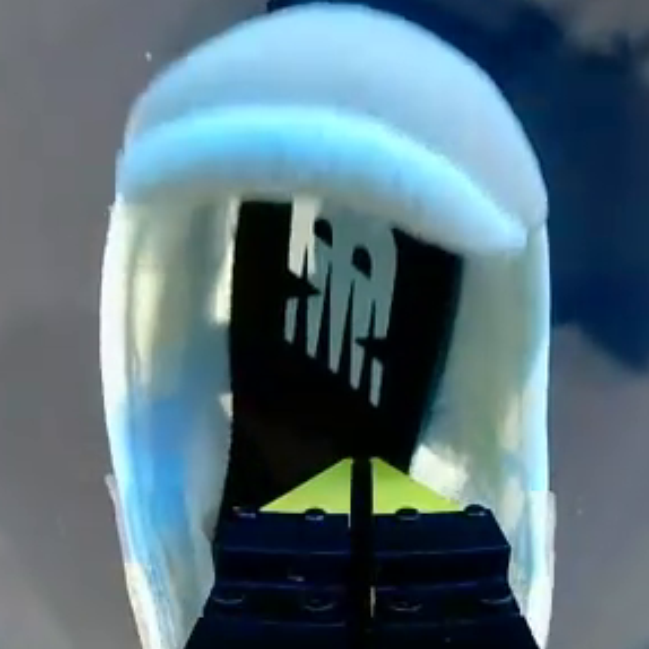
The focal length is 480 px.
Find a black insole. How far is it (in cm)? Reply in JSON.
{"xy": [319, 399], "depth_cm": 12.3}
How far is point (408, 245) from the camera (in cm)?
10.9
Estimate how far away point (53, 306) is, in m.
0.162
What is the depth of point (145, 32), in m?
0.137
